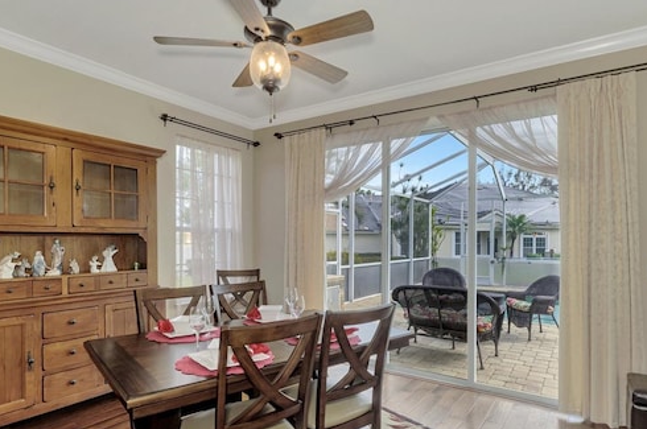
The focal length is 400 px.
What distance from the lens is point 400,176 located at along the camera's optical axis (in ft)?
13.5

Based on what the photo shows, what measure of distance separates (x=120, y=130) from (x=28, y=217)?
115 cm

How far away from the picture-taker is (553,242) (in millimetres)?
3252

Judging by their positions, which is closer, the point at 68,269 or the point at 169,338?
the point at 169,338

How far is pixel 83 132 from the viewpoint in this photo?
3227 mm

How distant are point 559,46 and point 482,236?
1.57 meters

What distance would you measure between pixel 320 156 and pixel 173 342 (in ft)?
8.63

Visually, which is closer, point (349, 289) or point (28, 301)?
point (28, 301)

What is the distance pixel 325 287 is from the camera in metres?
4.20

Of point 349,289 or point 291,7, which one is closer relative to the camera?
point 291,7

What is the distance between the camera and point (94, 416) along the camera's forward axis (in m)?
2.87

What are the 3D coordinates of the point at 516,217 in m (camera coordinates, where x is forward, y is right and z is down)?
(3.48, 1.70, 0.03)

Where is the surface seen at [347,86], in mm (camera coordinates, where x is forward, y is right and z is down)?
(3824, 231, -1196)

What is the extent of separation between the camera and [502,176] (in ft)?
11.6

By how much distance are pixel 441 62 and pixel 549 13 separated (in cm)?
86

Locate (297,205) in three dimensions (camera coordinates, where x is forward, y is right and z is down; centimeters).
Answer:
(438, -28, -9)

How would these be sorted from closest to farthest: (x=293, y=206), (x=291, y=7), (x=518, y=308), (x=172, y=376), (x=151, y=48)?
1. (x=172, y=376)
2. (x=291, y=7)
3. (x=151, y=48)
4. (x=518, y=308)
5. (x=293, y=206)

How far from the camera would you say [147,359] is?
1867 mm

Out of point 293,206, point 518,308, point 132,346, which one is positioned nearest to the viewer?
point 132,346

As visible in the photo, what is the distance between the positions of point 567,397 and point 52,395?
12.1ft

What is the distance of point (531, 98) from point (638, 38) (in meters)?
0.72

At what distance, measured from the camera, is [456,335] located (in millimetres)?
3714

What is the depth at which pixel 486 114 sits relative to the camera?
3.39 m
